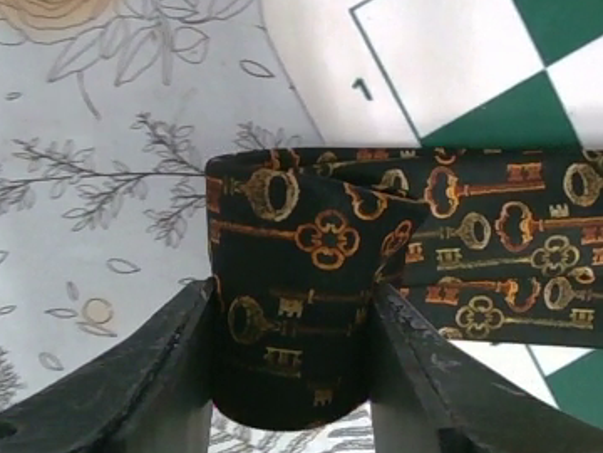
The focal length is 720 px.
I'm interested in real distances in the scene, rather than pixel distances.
A straight line from the spot at (583, 393) to the spot at (111, 106) would be 14.9 cm long.
Measured from the camera, the spot at (352, 220) sits behind the spot at (401, 410) by 3.1 cm.
From the look of it, the spot at (590, 166) is 18.0 cm from the camera.
The spot at (458, 124) lies at roughly 18.6 cm from the camera.
The camera sees the spot at (111, 106) at a depth of 18.4 cm.
Along the camera's viewing axis, the spot at (64, 121) is 18.5 cm out.
The spot at (583, 393) has a depth from the camera of 19.9 cm.
